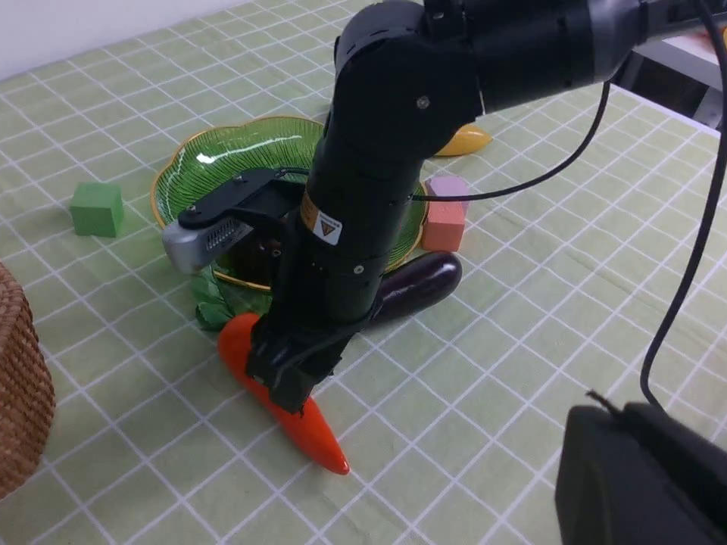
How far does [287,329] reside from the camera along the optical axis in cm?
41.5

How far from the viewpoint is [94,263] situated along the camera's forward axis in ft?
1.924

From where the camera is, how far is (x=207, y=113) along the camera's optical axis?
2.484 feet

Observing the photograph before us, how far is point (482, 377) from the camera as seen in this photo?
0.561 metres

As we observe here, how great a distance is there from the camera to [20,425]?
1.340ft

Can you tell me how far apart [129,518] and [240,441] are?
0.292ft

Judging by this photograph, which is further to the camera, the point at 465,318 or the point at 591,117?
the point at 591,117

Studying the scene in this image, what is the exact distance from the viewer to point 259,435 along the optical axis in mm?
493

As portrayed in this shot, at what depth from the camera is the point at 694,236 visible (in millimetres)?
699

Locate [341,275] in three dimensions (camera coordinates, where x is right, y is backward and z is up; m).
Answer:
(-0.013, -0.395, -0.002)

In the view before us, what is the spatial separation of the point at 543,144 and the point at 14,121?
576 millimetres

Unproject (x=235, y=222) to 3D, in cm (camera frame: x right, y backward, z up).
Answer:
(-7.9, -42.1, 3.1)

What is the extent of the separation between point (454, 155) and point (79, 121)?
0.402 metres

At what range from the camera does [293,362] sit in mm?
412

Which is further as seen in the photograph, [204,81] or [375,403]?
[204,81]

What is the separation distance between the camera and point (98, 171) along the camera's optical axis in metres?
0.673

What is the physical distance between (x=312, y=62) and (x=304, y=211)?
52.6cm

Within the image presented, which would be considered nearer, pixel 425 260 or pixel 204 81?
pixel 425 260

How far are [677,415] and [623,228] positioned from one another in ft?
0.733

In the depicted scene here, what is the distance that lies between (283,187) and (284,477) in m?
0.201

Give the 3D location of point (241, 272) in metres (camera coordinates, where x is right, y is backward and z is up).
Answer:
(-0.096, -0.535, 0.000)
